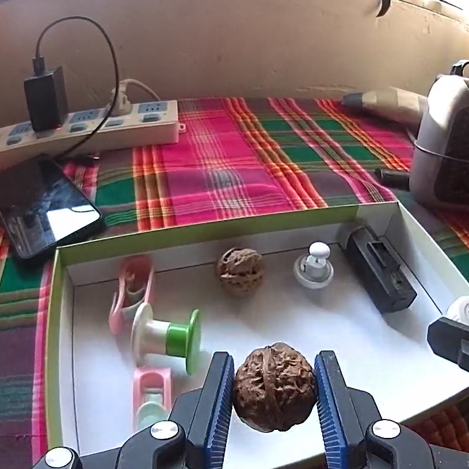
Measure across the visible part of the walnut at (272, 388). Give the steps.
Physical span: about 2.8 cm
Endpoints: (259, 348), (287, 429)
Apparent span = sqrt((287 - 259)^2 + (429 - 348)^2) = 86 px
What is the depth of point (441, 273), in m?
0.225
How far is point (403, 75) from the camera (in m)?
0.543
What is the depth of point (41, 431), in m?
0.143
